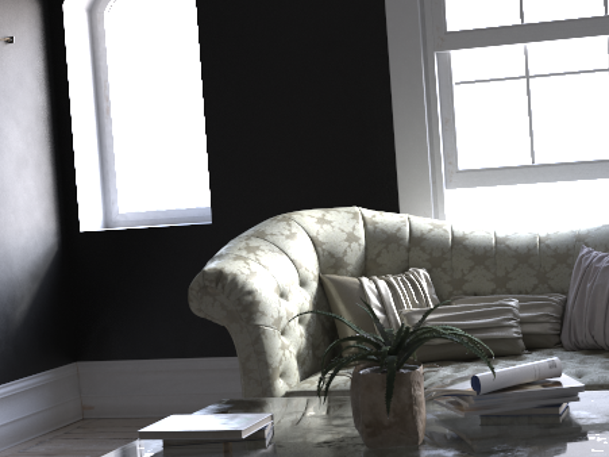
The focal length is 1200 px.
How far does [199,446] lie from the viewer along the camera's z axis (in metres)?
3.26

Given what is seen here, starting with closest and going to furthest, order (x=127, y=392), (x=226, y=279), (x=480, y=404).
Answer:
(x=480, y=404), (x=226, y=279), (x=127, y=392)

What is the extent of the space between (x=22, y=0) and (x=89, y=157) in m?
0.99

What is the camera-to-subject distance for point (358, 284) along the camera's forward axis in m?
5.43

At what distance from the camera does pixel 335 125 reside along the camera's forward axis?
21.4 feet

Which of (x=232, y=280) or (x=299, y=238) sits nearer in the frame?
(x=232, y=280)

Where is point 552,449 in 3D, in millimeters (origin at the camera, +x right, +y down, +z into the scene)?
(600, 534, 2860)

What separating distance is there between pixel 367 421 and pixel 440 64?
11.5 ft

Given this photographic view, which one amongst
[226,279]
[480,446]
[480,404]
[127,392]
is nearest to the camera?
[480,446]

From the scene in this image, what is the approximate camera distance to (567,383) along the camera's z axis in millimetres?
3294

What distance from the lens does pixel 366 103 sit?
6444mm

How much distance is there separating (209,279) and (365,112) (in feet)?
6.02

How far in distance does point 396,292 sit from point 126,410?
2.26 metres

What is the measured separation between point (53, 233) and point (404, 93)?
2.21m

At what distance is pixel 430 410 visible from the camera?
3.49 metres

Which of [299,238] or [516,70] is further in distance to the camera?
[516,70]

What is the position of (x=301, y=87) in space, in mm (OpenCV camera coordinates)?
(-12, -771, 6564)

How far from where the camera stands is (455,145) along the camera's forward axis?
245 inches

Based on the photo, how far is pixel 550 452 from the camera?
283 cm

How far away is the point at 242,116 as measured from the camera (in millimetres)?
6693

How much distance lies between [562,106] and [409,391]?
3384mm

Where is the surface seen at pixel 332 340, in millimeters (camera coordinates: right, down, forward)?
(133, 515, 5557)
